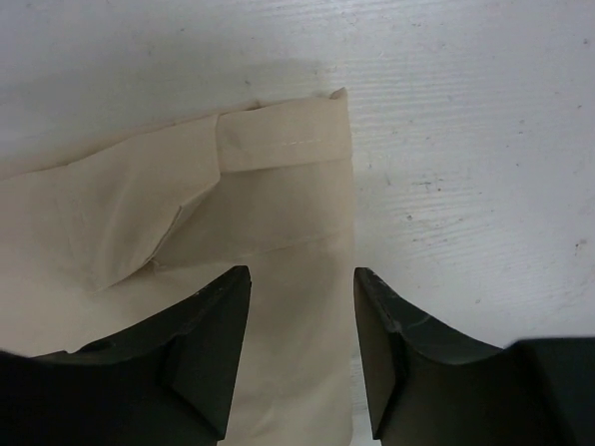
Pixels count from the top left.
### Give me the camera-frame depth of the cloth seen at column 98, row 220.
Depth: 16.0 centimeters.

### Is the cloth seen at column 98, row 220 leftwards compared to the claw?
yes

